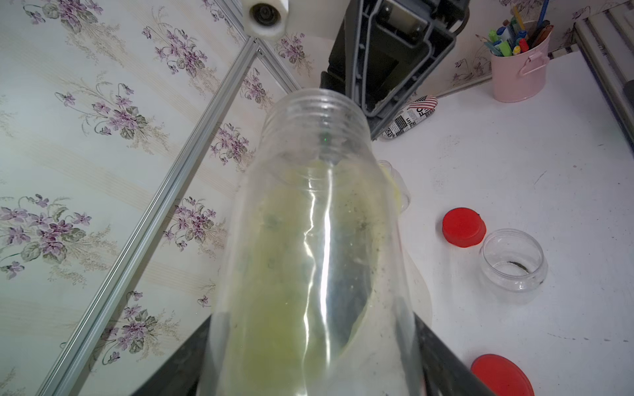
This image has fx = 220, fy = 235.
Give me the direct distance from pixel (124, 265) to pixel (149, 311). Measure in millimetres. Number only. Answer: 112
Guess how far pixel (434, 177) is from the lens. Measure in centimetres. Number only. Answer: 54.0
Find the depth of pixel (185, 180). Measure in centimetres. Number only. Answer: 53.2
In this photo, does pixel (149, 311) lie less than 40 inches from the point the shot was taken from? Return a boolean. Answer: true
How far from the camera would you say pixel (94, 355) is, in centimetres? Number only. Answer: 37.5
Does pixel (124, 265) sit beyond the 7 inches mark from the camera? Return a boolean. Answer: true
